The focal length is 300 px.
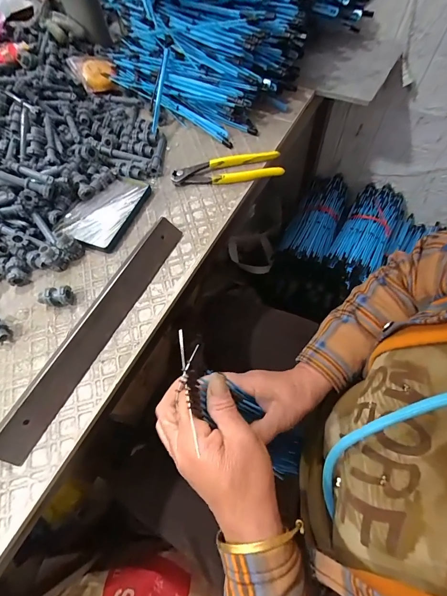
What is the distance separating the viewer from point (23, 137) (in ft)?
1.404

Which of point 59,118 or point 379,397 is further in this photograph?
point 59,118

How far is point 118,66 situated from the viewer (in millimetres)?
531

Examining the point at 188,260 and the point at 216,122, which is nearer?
the point at 188,260

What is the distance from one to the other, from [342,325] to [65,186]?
42.0 centimetres

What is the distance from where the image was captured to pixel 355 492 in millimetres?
227

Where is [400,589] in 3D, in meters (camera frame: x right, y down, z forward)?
(0.102, 0.167, 0.170)

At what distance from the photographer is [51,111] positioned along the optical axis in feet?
1.605

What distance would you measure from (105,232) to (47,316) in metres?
0.140

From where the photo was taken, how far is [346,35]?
0.532 meters

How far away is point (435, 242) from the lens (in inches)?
12.69

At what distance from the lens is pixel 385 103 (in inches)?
24.51

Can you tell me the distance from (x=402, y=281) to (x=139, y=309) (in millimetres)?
311

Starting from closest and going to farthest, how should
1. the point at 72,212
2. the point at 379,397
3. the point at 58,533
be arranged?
1. the point at 379,397
2. the point at 72,212
3. the point at 58,533

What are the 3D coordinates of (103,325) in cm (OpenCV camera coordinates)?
(-14.2, 3.3, 35.1)

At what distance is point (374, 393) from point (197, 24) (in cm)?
56.2

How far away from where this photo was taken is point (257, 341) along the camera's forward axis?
489mm

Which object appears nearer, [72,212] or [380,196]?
[72,212]

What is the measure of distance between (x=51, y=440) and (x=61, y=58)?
0.632 m

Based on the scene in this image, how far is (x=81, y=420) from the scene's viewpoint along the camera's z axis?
12.37 inches

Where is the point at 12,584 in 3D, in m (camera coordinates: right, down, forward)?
(-0.464, 0.631, 0.652)

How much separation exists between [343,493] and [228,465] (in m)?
0.106

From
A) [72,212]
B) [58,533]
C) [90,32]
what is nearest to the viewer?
[72,212]
